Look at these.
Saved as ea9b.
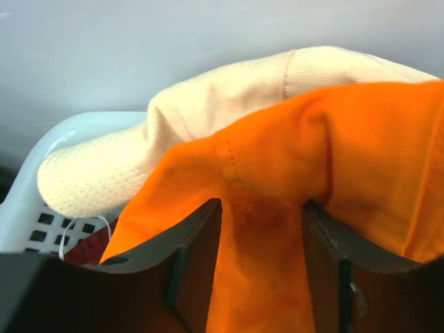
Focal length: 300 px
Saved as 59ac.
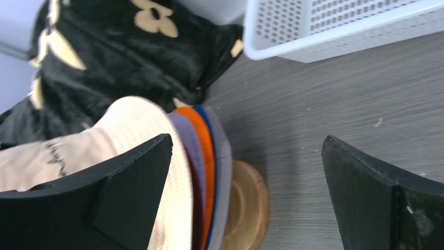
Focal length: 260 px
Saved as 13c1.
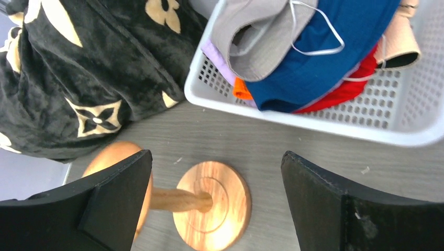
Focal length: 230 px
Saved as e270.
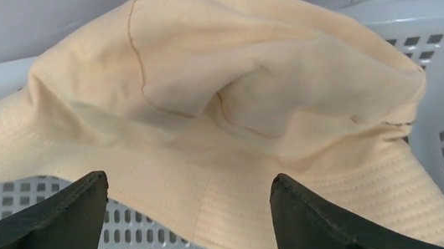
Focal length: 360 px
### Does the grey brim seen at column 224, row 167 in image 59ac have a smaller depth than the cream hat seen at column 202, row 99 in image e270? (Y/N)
N

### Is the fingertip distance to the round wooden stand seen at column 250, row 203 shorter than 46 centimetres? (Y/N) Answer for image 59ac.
Y

